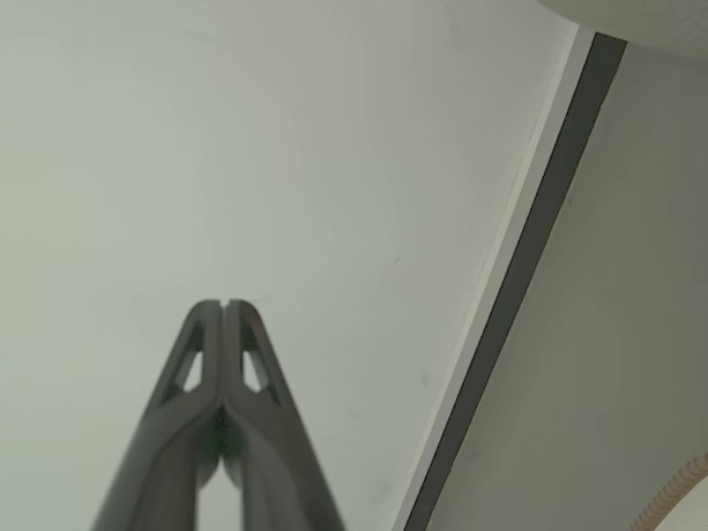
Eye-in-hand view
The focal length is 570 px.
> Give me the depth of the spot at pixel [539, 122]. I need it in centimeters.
73.2 centimeters.
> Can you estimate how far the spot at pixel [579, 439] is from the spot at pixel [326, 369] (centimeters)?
33.1 centimeters.
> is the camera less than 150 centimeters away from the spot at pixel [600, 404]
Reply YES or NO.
YES.
